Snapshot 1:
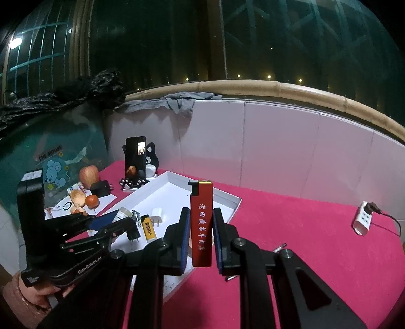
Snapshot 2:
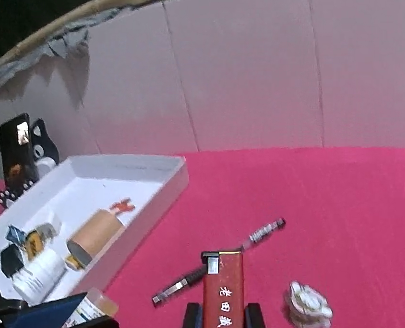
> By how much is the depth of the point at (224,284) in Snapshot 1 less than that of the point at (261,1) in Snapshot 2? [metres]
0.127 metres.
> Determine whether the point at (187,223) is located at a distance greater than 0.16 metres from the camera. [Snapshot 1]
No.
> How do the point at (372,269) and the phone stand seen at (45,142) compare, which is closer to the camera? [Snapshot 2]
The point at (372,269).
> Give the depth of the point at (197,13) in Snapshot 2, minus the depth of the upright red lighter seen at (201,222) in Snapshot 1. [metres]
0.266 metres.
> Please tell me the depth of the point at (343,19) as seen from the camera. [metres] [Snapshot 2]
0.325 metres.
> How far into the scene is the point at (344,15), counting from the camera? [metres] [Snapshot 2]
0.321 metres.
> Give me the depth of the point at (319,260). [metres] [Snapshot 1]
0.213 metres.
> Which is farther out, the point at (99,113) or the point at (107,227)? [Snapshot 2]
The point at (99,113).
